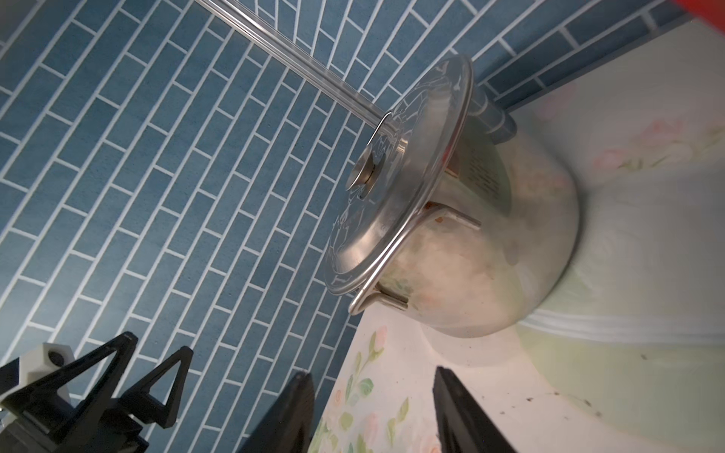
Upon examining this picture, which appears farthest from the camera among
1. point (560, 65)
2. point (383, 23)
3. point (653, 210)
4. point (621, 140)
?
point (383, 23)

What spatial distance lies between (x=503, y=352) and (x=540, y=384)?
4.1 centimetres

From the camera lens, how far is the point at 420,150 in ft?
0.643

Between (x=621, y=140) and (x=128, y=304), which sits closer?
(x=621, y=140)

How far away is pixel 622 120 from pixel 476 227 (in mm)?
212

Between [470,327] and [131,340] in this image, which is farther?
[470,327]

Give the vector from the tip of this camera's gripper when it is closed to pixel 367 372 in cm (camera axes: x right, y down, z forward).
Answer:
(0.3, 18.2, 36.8)

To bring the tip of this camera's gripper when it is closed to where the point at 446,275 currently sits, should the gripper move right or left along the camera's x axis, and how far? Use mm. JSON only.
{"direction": "right", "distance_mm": 70}

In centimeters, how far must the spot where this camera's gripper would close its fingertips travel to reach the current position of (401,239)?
10.8

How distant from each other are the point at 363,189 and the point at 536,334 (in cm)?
21.2

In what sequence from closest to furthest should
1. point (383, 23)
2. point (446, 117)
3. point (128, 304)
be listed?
1. point (446, 117)
2. point (383, 23)
3. point (128, 304)

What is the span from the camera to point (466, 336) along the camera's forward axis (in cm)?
29.5

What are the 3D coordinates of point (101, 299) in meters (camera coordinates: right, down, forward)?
(-0.481, 0.109, 0.460)

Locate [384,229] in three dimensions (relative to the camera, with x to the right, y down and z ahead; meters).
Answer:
(0.015, -0.004, 0.202)

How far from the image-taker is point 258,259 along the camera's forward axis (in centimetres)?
55.0

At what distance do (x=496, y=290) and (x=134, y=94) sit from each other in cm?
67.8

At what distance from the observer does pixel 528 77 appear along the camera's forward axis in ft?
1.316

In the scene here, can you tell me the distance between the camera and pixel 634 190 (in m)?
0.223

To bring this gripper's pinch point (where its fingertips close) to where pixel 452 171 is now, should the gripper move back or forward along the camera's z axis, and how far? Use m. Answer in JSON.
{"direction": "forward", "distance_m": 0.095}

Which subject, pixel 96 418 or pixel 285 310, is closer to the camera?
pixel 96 418

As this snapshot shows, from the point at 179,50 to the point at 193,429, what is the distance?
706mm

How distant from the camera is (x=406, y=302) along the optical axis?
0.253 m

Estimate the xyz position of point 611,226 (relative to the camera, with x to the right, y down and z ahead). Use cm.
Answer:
(21.9, -0.8, 22.7)

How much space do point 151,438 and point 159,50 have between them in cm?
69.7

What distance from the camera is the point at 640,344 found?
0.180 m

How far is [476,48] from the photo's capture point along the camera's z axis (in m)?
0.396

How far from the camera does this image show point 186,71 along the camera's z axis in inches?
19.96
